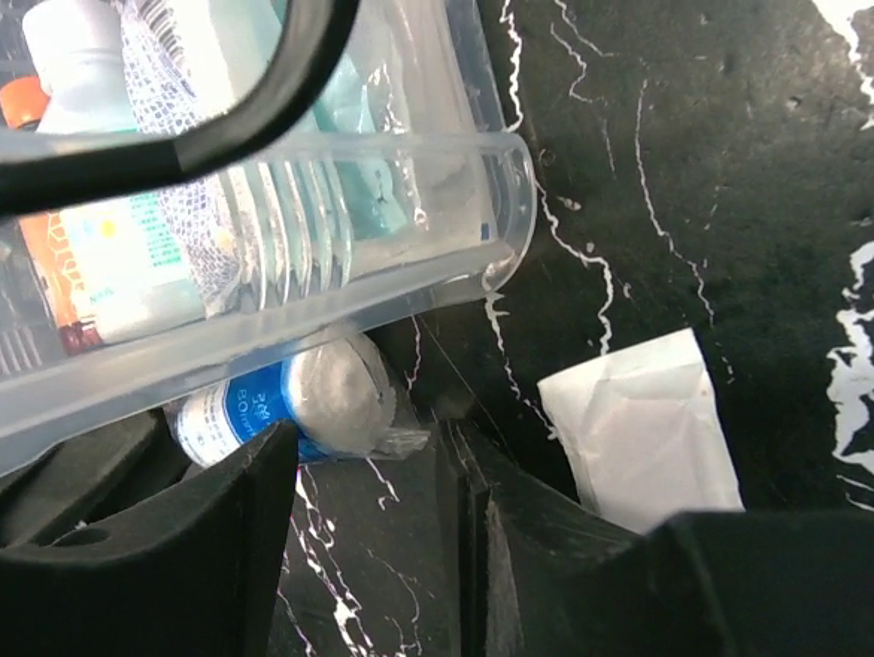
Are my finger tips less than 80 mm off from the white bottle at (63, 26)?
No
